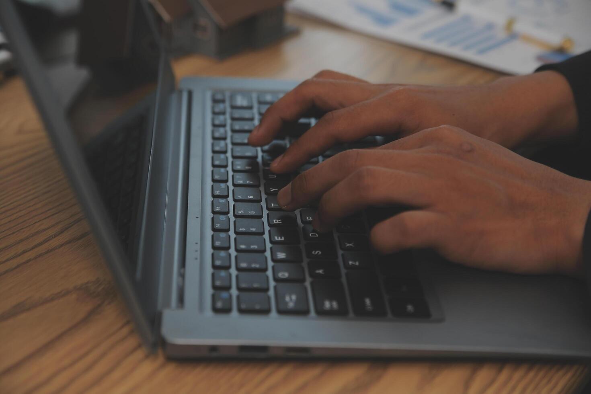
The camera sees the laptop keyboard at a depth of 43.5 cm.
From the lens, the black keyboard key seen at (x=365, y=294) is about 40.6 cm away.
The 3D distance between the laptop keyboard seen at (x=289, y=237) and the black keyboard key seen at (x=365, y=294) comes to 5.8 cm.
